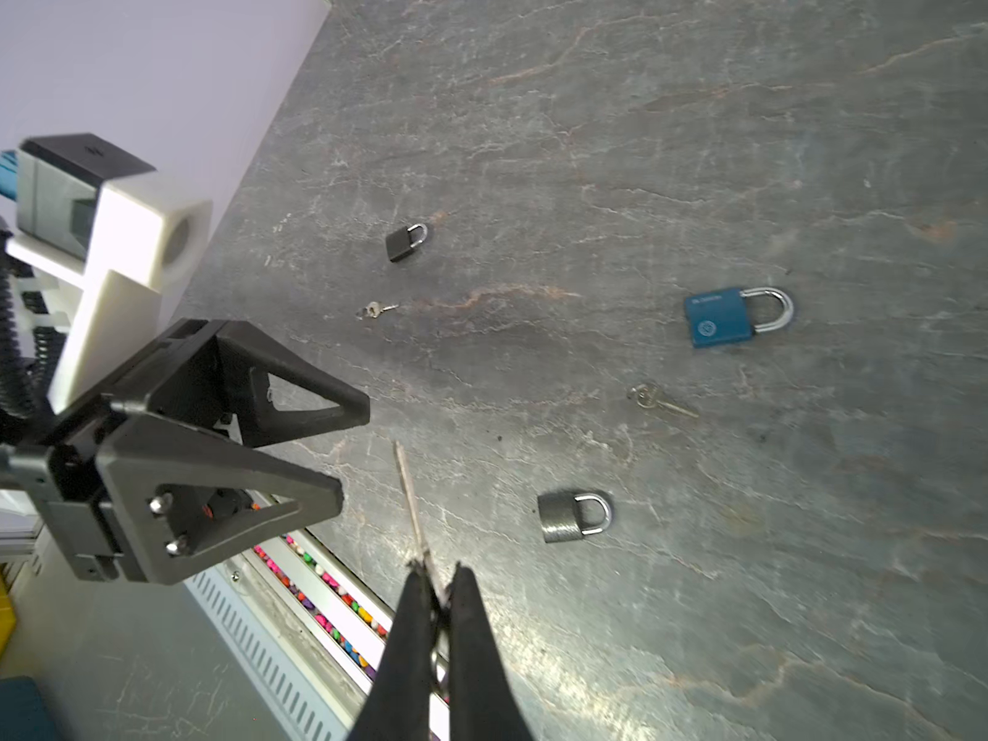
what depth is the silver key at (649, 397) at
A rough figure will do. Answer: It's roughly 31 cm from the lens.
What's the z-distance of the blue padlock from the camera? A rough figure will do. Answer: The blue padlock sits about 29 cm away.
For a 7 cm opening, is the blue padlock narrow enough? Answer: yep
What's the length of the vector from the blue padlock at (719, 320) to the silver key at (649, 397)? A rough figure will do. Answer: approx 7 cm
